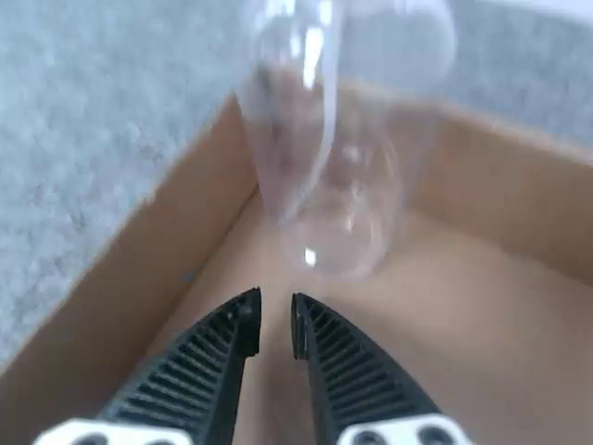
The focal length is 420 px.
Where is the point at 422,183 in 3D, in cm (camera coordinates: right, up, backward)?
(4.6, 1.6, -16.5)

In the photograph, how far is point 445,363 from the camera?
0.491 feet

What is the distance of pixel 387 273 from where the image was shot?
0.546 feet

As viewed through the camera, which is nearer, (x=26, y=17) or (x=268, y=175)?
(x=268, y=175)

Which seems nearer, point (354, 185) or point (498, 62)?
point (354, 185)

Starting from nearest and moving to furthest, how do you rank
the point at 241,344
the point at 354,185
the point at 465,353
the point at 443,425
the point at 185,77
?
the point at 443,425 < the point at 241,344 < the point at 465,353 < the point at 354,185 < the point at 185,77

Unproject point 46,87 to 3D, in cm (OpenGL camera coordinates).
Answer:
(-13.4, 7.0, -21.7)

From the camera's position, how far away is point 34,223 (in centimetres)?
17.5

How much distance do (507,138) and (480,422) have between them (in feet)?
0.308

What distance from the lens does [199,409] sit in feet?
0.267

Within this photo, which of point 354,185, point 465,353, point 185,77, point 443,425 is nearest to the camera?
point 443,425

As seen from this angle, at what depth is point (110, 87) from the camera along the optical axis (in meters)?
0.218

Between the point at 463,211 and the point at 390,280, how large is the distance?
40mm

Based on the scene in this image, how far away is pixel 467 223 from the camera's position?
0.558 ft

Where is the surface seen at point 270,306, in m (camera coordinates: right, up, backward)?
(-0.014, -0.033, -0.165)

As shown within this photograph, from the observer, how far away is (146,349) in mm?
160

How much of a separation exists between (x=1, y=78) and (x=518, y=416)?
0.934 feet

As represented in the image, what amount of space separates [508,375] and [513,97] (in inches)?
5.41

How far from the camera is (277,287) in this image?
16.9 cm

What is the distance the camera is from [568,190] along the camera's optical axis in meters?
0.135

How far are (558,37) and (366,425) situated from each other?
0.807 ft

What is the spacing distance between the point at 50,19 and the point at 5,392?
227mm

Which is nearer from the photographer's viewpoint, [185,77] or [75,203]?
[75,203]
